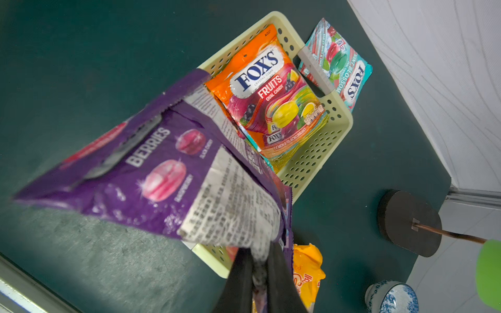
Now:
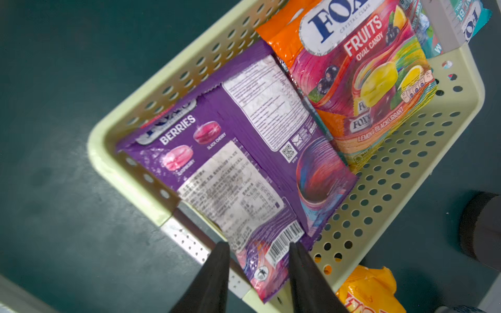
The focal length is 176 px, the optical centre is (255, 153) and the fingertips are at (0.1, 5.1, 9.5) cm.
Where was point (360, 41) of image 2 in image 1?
[268, 90]
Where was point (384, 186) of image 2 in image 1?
[296, 179]
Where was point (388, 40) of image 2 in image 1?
[287, 88]
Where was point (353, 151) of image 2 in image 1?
[272, 156]
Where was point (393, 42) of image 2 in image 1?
[291, 89]
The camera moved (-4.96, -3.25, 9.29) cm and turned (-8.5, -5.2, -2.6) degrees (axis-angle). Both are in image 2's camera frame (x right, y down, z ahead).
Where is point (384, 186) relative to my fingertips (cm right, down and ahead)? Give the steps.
Match in image 1: (296, 179)
Lens distortion: small
Corrected for the turn = (296, 179) rotated by (8.5, 5.2, 2.6) degrees = (312, 155)
Disparity in x = 312 - 384 = -72 px
Pixels from centre = 312 - 255 = 57 px
Depth = (focal length × move right - pixels from centre × move ahead) / disparity = (176 × (-4.96) - 57 × 9.29) / (-72) = (-872.96 - 529.53) / (-72) = -1402.49 / (-72) = 19.5 cm
Right of the camera ≈ 14.3 cm
Down from the camera ≈ 3.4 cm
From the fingertips = (right, down, depth) - fingertips = (14.3, 3.4, 19.5) - (0.1, 5.1, 9.5) = (14.2, -1.7, 10.0) cm
Would the fingertips close on that exact spot? no
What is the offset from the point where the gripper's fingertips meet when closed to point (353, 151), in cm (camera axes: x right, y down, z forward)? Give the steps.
Match in image 1: (272, 156)
Lens distortion: small
Corrected for the turn = (272, 156) rotated by (8.5, 5.2, 2.6) degrees = (289, 131)
Disparity in x = 289 - 353 = -64 px
Pixels from centre = 289 - 255 = 34 px
Depth = (focal length × move right - pixels from centre × move ahead) / disparity = (176 × (-4.96) - 34 × 9.29) / (-64) = (-872.96 - 315.86) / (-64) = -1188.82 / (-64) = 18.6 cm
Right of the camera = (x - centre x) × depth / focal length = (353 - 255) × 18.6 / 176 = 10.4 cm
Down from the camera = (y - centre y) × depth / focal length = (151 - 153) × 18.6 / 176 = -0.2 cm
From the fingertips = (right, down, depth) - fingertips = (10.4, -0.2, 18.6) - (0.1, 5.1, 9.5) = (10.3, -5.3, 9.1) cm
Would the fingertips close on that exact spot? no
